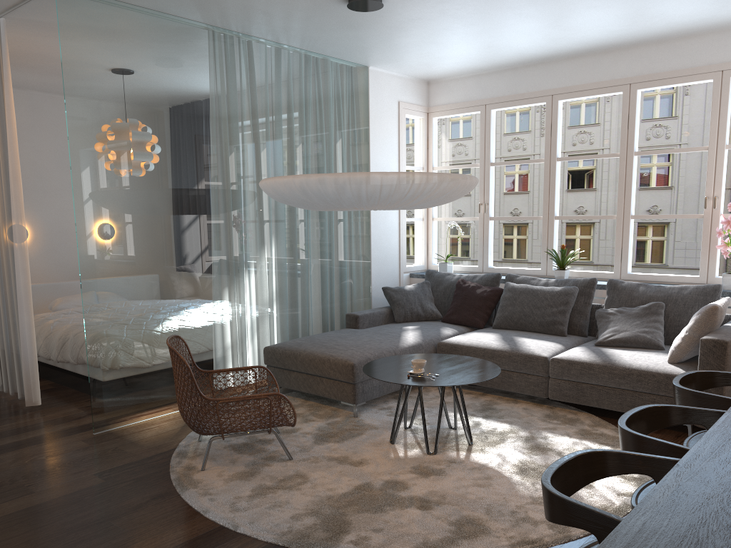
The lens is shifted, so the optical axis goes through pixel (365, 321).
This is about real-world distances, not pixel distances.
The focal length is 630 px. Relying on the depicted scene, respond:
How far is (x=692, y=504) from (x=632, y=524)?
22cm

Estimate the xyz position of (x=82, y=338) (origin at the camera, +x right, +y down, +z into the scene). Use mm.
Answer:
(-2241, 136, 4999)

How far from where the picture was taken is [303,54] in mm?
5263

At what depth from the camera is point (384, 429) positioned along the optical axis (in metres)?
4.18

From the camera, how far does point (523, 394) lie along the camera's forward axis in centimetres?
493

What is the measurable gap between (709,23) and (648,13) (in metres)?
0.63

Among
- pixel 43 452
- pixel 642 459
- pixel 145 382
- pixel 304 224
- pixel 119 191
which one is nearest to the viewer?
pixel 642 459

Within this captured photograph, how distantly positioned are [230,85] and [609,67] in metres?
3.19

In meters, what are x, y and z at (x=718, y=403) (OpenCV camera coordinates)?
(1.41, 0.33, 2.53)

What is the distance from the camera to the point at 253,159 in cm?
497

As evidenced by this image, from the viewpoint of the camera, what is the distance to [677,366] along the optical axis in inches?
159

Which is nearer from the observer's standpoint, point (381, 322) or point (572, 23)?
point (572, 23)

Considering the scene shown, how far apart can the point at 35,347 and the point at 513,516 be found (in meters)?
3.62

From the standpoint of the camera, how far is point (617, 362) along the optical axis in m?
4.21

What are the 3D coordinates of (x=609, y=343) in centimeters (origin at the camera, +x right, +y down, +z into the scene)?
(178, 16, 458)

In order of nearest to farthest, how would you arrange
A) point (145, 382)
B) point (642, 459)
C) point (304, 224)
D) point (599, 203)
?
point (642, 459)
point (145, 382)
point (304, 224)
point (599, 203)

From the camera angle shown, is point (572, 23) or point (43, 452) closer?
point (43, 452)

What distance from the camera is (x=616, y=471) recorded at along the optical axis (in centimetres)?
195

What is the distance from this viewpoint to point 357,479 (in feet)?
11.1

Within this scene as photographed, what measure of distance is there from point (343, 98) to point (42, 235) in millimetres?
3767

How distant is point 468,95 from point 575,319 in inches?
103

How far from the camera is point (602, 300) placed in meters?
5.37

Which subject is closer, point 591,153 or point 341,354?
point 341,354
